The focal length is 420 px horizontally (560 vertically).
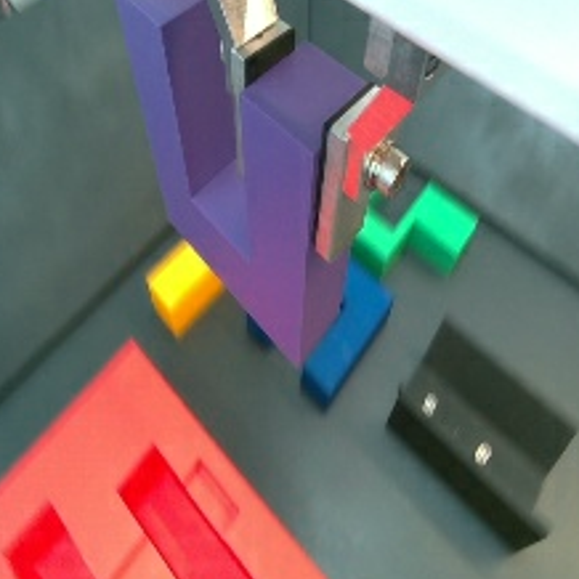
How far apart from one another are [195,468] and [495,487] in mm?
217

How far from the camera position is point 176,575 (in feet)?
1.004

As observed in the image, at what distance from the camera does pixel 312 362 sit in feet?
1.194

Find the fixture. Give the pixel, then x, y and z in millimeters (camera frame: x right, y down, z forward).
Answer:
[484, 428], at (169, 91, 369)

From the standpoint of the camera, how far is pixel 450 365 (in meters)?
0.381

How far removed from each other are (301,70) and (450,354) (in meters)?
0.292

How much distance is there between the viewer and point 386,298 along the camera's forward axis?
0.396 m

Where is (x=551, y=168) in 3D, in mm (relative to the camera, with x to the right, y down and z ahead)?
(265, -92, 428)

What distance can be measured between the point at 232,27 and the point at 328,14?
0.463 m

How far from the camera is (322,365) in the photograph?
1.191 ft

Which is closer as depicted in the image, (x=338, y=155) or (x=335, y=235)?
(x=338, y=155)

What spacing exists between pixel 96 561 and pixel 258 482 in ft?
0.423

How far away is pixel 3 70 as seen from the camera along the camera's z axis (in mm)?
351

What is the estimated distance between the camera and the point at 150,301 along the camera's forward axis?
41.9 cm

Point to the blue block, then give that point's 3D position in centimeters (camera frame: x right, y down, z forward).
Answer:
(351, 351), at (5.5, 4.1, 37.0)

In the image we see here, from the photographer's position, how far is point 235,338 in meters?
0.405

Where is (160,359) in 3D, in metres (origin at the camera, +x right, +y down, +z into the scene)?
(-0.122, 0.050, 0.391)

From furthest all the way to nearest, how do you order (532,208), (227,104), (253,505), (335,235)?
(532,208)
(253,505)
(227,104)
(335,235)

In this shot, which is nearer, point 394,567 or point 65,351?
point 394,567
